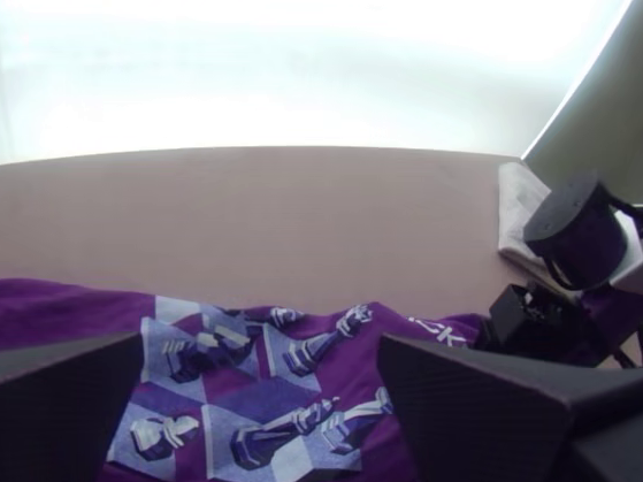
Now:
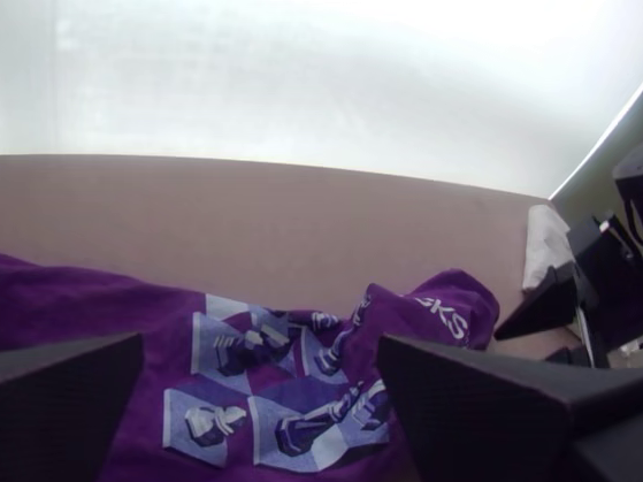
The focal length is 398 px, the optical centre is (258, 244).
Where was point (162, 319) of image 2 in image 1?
[110, 325]
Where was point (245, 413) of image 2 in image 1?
[197, 423]
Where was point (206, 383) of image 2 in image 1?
[157, 392]
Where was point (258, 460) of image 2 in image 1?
[211, 474]
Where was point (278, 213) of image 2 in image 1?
[233, 205]
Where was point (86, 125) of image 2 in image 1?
[40, 134]
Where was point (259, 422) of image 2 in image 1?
[212, 434]
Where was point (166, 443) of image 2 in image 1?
[110, 457]
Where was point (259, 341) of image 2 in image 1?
[214, 343]
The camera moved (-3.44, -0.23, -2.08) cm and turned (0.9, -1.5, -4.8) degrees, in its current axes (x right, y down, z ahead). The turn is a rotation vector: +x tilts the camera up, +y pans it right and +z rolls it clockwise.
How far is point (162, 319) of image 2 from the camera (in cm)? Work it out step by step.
Match in image 1: (110, 325)
Lens distortion: too large to triangulate
Depth: about 30.7 cm
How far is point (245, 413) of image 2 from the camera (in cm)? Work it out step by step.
Match in image 1: (197, 423)
Lens distortion: too large to triangulate
Depth: about 26.8 cm
